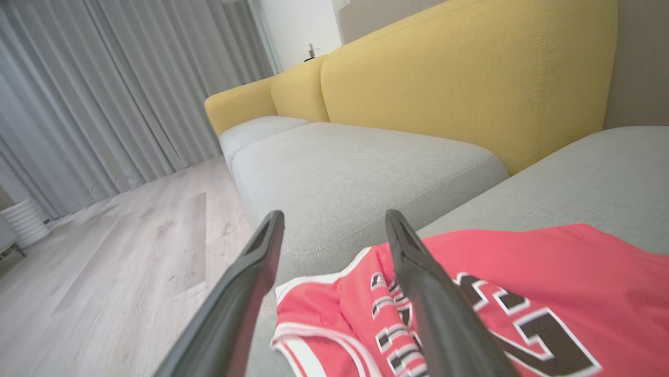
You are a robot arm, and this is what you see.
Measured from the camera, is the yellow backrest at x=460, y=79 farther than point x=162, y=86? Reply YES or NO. NO
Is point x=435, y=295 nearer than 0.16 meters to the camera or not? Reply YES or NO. YES
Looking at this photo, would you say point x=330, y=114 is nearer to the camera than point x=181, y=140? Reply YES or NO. YES
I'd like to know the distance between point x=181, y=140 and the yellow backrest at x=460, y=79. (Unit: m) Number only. 3.19
